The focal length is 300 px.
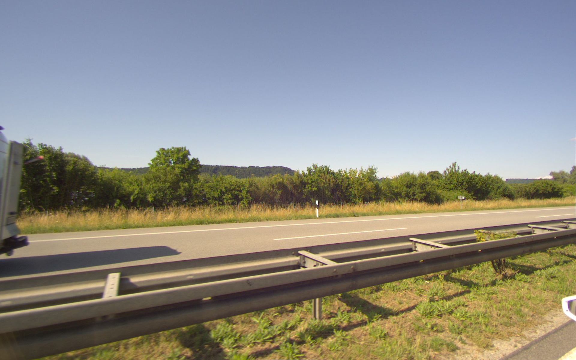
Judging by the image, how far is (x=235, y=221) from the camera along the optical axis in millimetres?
14178

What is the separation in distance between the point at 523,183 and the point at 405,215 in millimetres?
49052

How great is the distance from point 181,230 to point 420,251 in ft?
30.0

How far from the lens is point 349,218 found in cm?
1542

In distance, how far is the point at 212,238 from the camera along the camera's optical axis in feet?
28.7

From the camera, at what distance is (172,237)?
9078mm

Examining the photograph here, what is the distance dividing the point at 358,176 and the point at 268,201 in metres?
10.4

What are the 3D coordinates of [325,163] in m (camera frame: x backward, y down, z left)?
(-32.67, -1.96, -3.89)

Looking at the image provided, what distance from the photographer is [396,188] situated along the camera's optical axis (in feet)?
119

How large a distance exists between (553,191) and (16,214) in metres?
77.6

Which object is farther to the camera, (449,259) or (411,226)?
(411,226)

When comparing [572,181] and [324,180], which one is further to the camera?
[572,181]

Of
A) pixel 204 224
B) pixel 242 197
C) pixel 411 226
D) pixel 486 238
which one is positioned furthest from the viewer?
pixel 242 197

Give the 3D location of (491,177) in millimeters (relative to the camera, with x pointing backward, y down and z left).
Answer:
(-47209, -675, -32157)

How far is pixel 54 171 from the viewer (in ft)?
17.6

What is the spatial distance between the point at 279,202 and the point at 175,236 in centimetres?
1927

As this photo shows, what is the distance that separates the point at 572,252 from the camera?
21.5ft

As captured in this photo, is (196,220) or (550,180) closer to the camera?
(196,220)

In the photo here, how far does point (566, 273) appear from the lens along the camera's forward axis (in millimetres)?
4810

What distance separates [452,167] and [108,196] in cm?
4809

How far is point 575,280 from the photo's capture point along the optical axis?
4649 millimetres

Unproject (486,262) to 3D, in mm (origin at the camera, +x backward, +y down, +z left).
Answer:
(-5455, 1418, -3630)

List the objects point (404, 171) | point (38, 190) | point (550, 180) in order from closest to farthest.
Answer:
1. point (38, 190)
2. point (404, 171)
3. point (550, 180)
